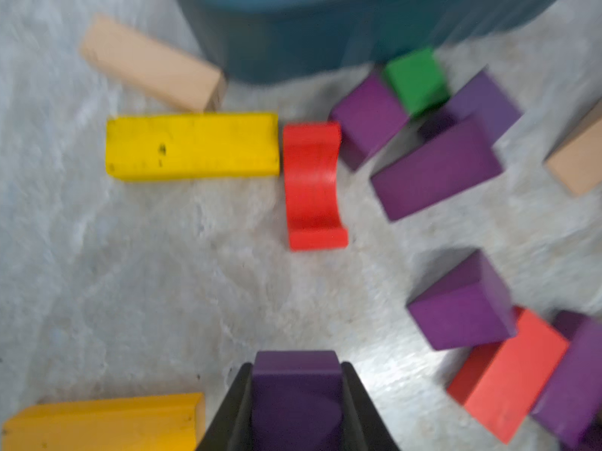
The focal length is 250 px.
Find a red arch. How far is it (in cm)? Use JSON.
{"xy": [313, 141], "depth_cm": 12.1}
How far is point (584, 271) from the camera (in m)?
0.15
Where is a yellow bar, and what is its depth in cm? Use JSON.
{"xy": [185, 146], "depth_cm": 13.1}
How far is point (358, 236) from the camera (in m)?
0.15
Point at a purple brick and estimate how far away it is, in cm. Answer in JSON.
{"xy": [461, 314], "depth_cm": 12.7}
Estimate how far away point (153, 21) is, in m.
0.15
